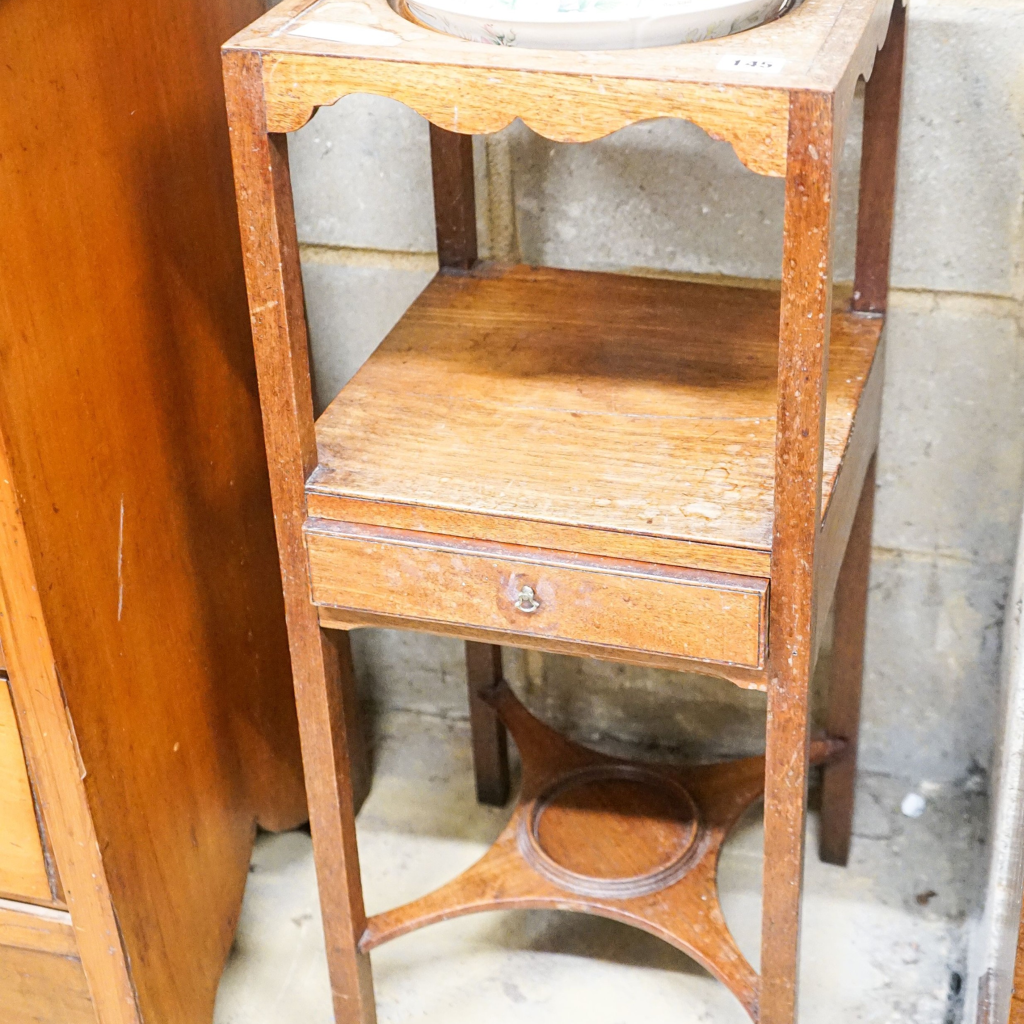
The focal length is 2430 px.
The camera is separated from the middle shelf at (x=576, y=463) by 5.1 feet.
The actual distance between the middle shelf at (x=576, y=463) and the spot at (x=332, y=262) is close to 1.6 feet.
The mahogany wash stand is at a depth of 5.1 feet.
Measured from the camera, the closer of the single drawer at (x=541, y=592) and the lower tier shelf at (x=606, y=847) is the single drawer.
